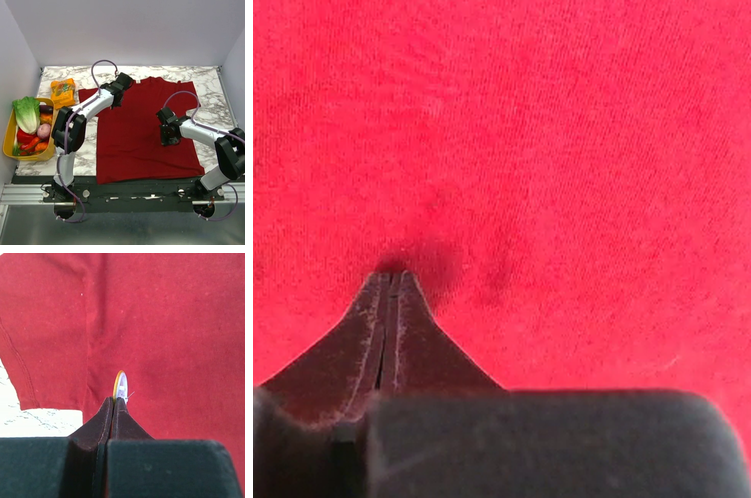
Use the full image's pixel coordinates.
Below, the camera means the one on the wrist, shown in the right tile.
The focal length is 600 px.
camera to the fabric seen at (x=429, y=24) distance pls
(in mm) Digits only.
111
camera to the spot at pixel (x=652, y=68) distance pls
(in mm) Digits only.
122
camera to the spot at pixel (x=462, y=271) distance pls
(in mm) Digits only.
148
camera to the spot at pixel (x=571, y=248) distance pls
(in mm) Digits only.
146
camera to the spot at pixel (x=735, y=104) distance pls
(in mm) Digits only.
129
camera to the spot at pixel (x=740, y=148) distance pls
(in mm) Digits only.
135
